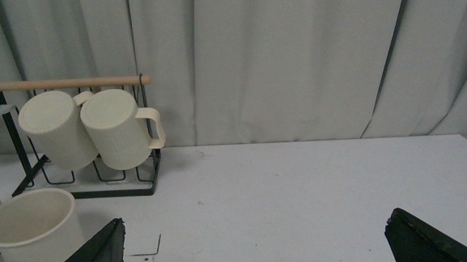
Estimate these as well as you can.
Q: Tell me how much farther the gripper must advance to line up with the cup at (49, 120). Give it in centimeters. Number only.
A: 30.5
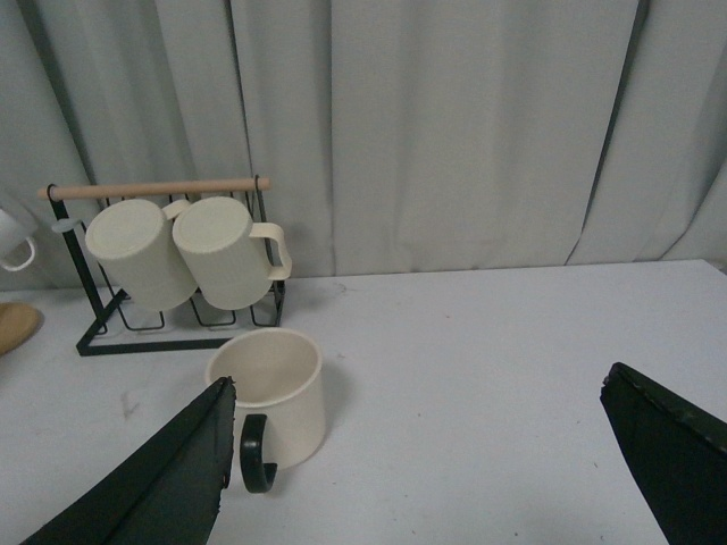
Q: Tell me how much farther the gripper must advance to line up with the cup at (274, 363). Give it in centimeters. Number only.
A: 24.8
